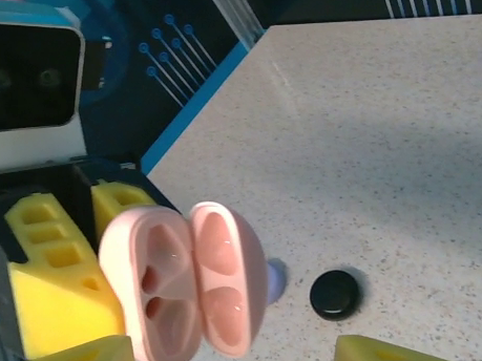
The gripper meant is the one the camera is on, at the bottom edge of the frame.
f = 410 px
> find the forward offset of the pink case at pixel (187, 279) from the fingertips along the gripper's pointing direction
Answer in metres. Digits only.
0.031
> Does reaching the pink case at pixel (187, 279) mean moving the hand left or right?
left
